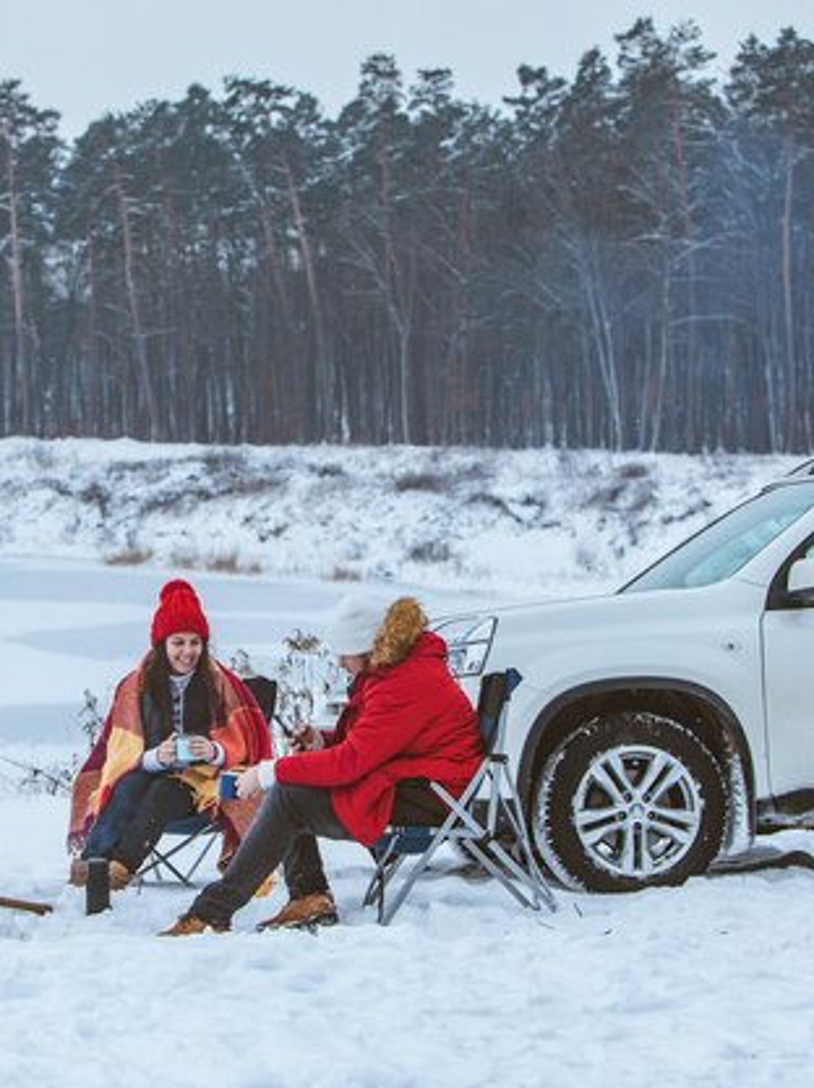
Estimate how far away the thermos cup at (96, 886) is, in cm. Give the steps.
Endpoints: (97, 858), (97, 914)
Actual span: about 22.5 cm
Apparent span = 914 - 858 = 56 px
Focal length: about 1610 px
Depth = focal length * actual span / apparent span = 1610 * 22.5 / 56 = 646.9 cm
